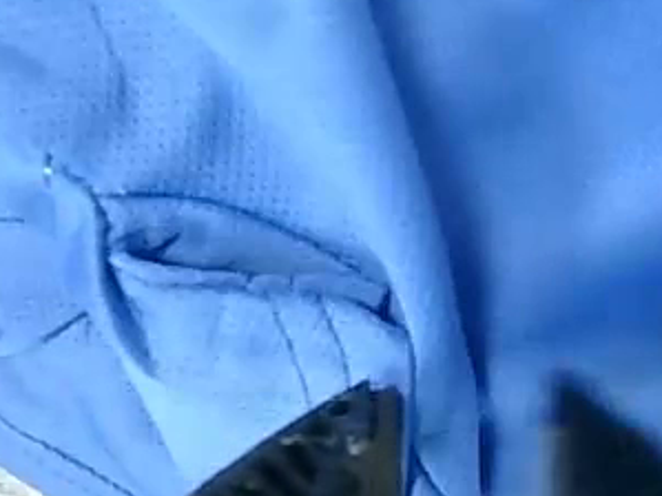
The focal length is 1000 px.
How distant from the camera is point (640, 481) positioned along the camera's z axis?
0.353ft

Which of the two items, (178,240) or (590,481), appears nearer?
(590,481)

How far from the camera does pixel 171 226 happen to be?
0.455ft

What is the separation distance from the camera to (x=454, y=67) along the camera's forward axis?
0.409ft

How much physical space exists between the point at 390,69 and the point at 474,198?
0.020m

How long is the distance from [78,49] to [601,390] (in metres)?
0.083

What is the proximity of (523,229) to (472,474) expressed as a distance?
0.128ft

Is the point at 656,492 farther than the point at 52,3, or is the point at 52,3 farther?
the point at 52,3

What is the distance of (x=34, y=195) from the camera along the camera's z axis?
141mm

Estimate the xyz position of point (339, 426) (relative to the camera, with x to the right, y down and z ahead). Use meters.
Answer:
(0.001, 0.022, 0.124)

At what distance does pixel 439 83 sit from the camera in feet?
0.413

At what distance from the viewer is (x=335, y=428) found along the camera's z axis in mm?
123

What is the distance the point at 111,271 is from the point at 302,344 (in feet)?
0.091

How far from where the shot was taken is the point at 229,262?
0.140 meters

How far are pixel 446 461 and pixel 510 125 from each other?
0.050 meters

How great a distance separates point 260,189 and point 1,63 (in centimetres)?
3.6

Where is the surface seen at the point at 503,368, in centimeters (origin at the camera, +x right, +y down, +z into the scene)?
(2.4, 1.7, 14.1)

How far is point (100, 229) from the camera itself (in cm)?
13.9

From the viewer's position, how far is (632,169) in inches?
4.90

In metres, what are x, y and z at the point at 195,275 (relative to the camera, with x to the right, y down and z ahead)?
(-0.018, 0.004, 0.139)
